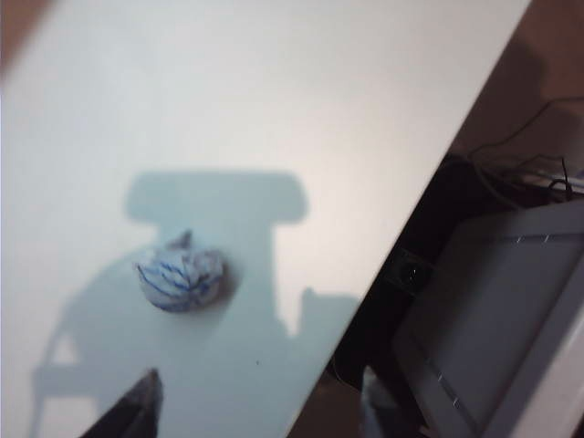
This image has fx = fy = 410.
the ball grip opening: 0.039 metres.
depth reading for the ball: 0.186 metres.
